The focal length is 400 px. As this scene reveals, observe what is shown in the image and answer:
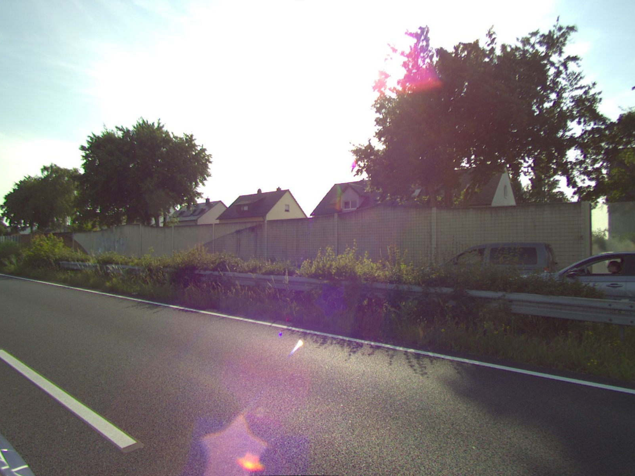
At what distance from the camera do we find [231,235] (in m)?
29.5

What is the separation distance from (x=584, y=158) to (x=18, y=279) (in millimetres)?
27024

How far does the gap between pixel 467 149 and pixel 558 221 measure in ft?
23.7

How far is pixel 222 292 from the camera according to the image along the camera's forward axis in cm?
1015

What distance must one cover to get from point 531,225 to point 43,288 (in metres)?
18.9

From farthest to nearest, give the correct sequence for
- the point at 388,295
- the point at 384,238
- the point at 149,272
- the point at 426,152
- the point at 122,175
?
the point at 122,175 > the point at 426,152 > the point at 384,238 > the point at 149,272 > the point at 388,295

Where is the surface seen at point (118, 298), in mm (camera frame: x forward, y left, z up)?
(10887, 5583, -1635)

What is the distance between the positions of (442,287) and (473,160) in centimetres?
1708

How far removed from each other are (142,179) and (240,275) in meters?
39.4

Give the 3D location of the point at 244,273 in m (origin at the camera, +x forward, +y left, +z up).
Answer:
(9.98, 1.85, -0.88)

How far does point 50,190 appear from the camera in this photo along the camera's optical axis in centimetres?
6751

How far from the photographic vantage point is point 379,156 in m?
24.0

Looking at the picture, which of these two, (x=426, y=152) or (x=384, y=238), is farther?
(x=426, y=152)

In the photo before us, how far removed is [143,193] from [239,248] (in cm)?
1809

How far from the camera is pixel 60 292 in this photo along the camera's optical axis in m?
12.2

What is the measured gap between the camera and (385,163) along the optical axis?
75.6 ft

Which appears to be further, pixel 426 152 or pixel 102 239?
pixel 102 239

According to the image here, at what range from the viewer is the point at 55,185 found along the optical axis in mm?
68766

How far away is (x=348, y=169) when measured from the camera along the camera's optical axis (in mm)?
24617

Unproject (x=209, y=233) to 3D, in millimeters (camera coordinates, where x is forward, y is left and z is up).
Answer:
(31220, 8586, 360)

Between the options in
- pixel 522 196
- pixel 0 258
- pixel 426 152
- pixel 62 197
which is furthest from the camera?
pixel 62 197

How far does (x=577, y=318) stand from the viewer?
556 centimetres

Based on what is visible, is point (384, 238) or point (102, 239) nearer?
point (384, 238)
